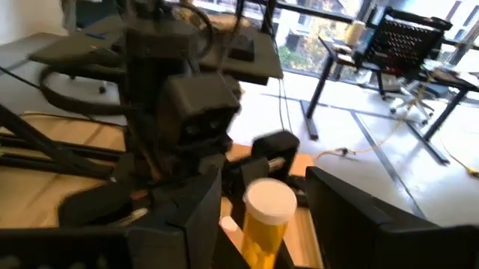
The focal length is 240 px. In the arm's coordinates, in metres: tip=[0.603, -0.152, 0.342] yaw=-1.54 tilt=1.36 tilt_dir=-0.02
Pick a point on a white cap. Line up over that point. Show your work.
White cap: pixel (270, 197)
Where the gripper would land: (256, 206)
Error right in the picture ≈ 0.007 m
Error up in the picture ≈ 0.006 m
Picture right, in the arm's axes = (cos(yaw), sin(yaw)) = (cos(-1.54), sin(-1.54)) = (0.031, -1.000)
Picture up, in the arm's axes = (-sin(yaw), cos(yaw)) = (1.000, 0.031)
Move = error right × picture right + error up × picture up = 0.007 × (0.031, -1.000) + 0.006 × (1.000, 0.031) = (0.006, -0.007) m
Goal = tip + move = (0.603, -0.152) + (0.006, -0.007) = (0.609, -0.159) m
Length of the move = √(0.006² + (-0.007)²) = 0.009 m
Lined up to begin with (within 0.02 m)? 0.009 < 0.02, so yes
